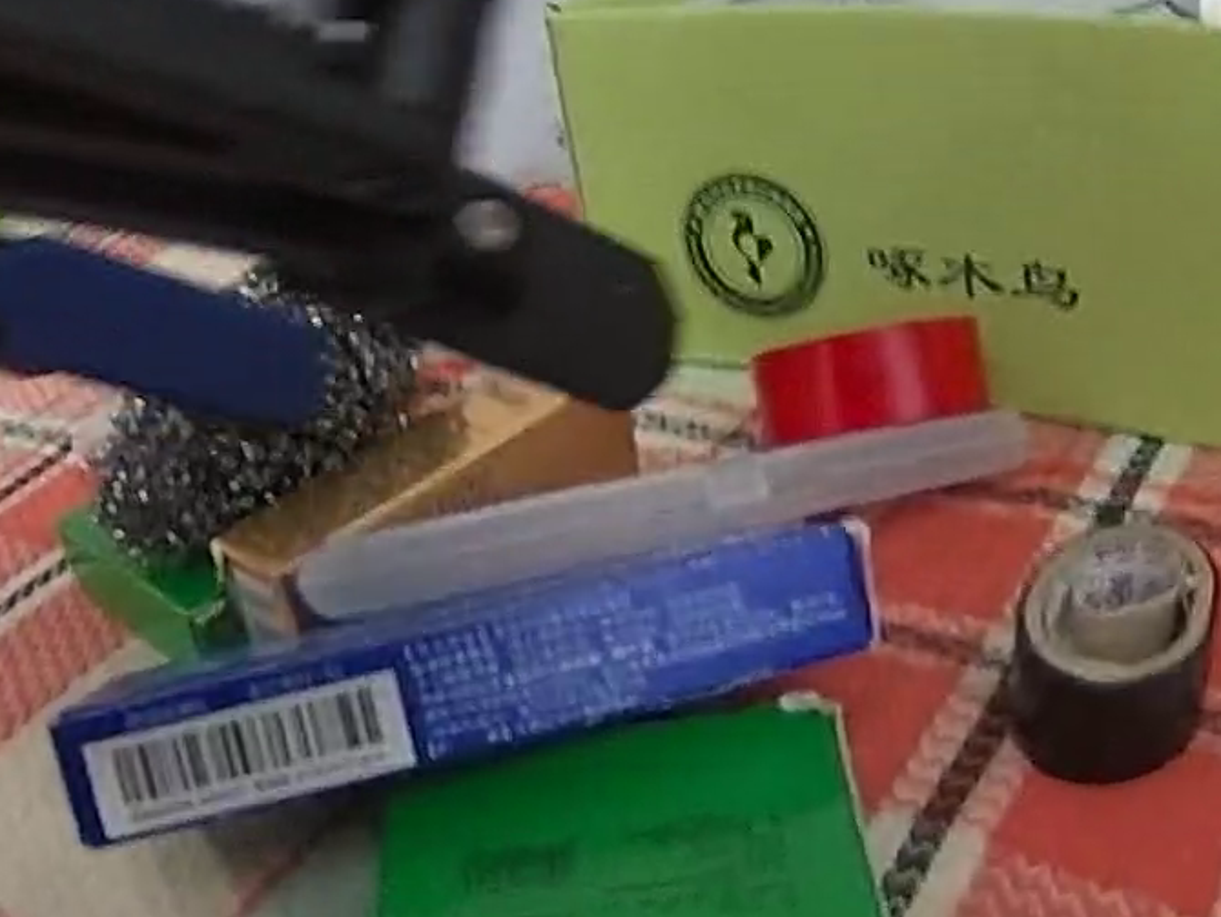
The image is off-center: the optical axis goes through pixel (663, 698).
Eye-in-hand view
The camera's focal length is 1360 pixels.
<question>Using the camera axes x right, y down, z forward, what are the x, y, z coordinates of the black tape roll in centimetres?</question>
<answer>(6.6, -0.2, 20.2)</answer>
